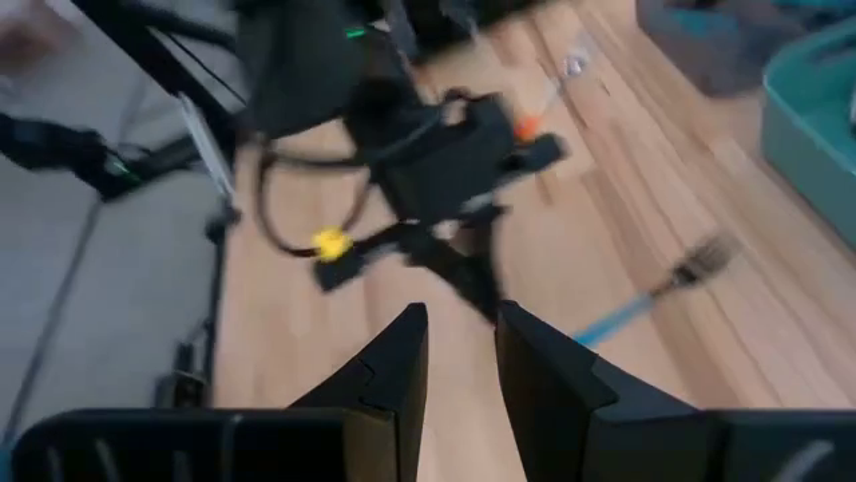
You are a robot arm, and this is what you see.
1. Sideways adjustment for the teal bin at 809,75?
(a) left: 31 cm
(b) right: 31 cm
(b)
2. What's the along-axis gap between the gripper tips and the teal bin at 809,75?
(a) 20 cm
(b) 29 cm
(b)
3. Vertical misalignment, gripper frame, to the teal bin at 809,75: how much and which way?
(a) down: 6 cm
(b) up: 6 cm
(b)
